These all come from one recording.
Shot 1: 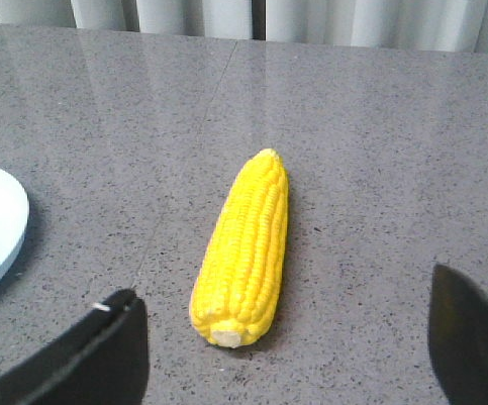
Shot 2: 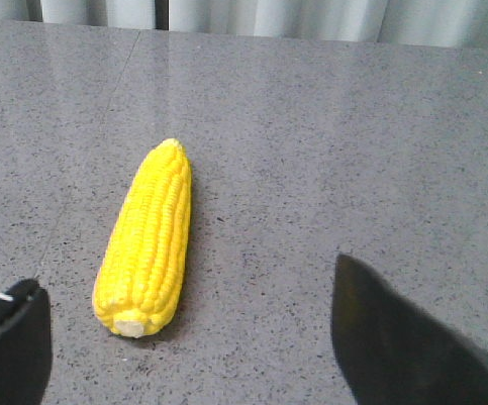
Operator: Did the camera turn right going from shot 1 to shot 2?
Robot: yes
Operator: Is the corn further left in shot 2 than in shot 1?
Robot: yes
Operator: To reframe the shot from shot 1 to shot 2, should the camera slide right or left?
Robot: right
